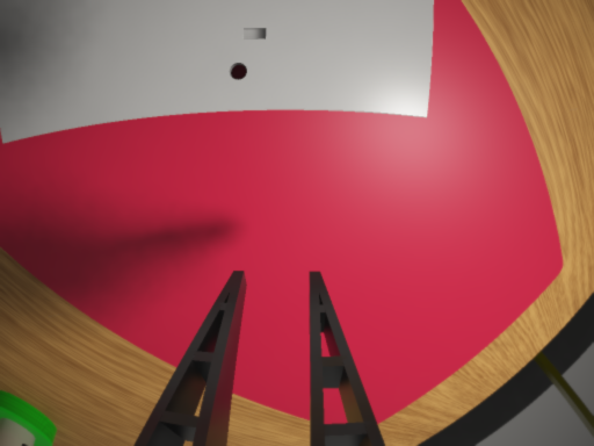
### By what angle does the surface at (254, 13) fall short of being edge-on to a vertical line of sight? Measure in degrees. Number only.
90

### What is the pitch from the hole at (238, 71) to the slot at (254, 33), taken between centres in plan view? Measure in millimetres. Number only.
15

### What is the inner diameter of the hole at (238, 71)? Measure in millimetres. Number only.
7

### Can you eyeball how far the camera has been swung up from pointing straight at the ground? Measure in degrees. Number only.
28

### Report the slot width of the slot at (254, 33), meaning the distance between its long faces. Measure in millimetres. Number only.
4

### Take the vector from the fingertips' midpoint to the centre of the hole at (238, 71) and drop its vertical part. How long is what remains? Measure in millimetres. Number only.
72

